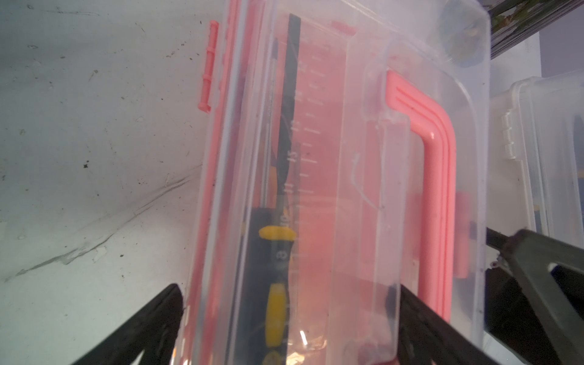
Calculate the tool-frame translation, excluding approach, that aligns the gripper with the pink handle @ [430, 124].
6.6 cm to the right and 6.7 cm up
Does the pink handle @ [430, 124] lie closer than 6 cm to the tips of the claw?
no
